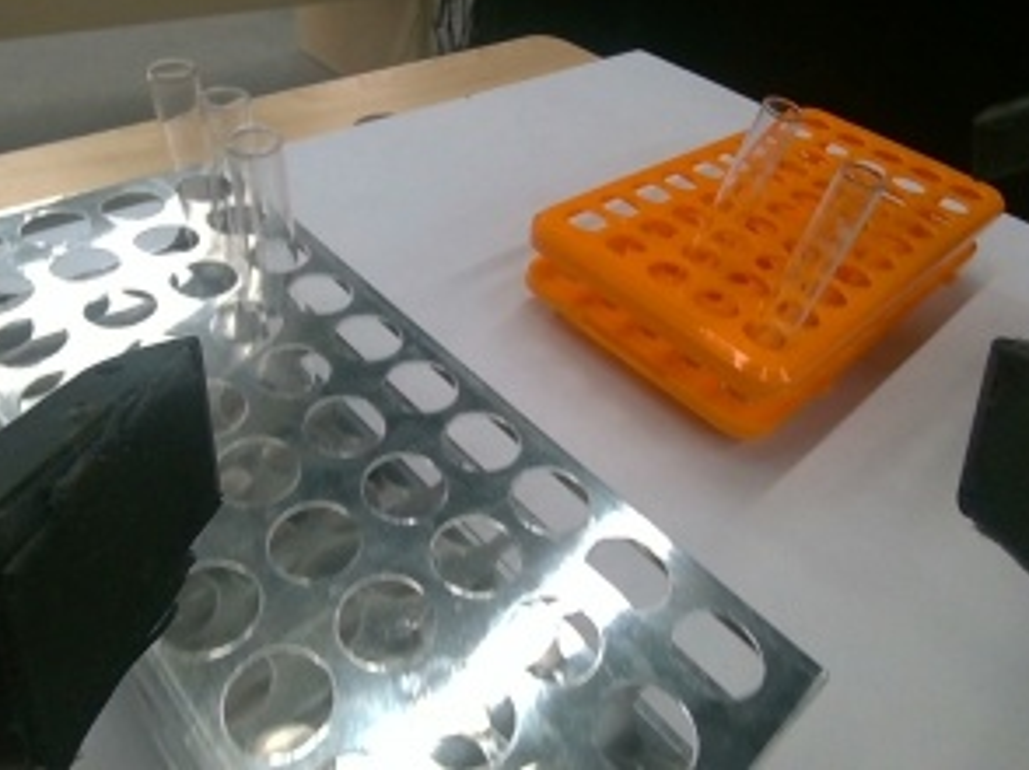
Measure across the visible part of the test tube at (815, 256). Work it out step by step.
Real span ≈ 6.4 cm
Edges: (775, 325), (870, 166)
Apparent span = √((870 − 775)² + (325 − 166)²) = 185 px
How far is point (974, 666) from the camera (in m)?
0.240
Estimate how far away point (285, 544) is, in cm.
15.5
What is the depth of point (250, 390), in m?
0.186
